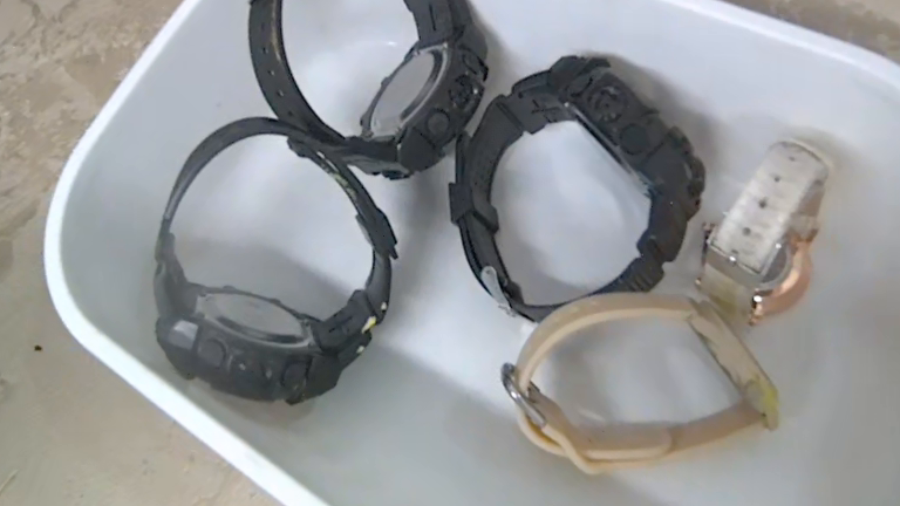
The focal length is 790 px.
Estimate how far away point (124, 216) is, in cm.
26.9
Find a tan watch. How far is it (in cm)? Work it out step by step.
Position in the image: (597, 448)
Endpoints: (518, 408), (745, 344)
Size in pixels = sqrt((745 - 518)^2 + (408 - 344)^2) = 236 px
True size ≈ 6.5 cm
Depth = focal length * true size / size in pixels = 790 * 6.5 / 236 = 21.8 cm
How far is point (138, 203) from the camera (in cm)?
27.4
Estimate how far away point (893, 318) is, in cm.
22.5
